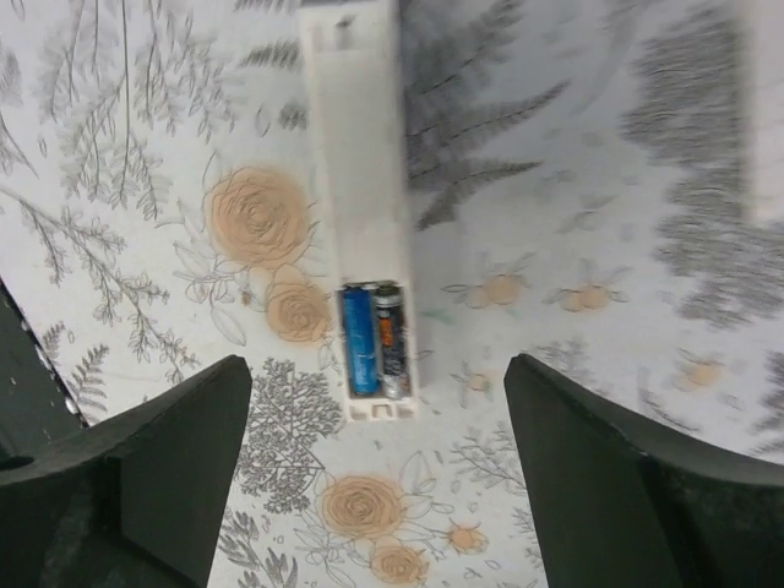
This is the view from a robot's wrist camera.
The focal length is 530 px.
distance from fingertips to the blue battery at pixel (x=358, y=324):
4.6 cm
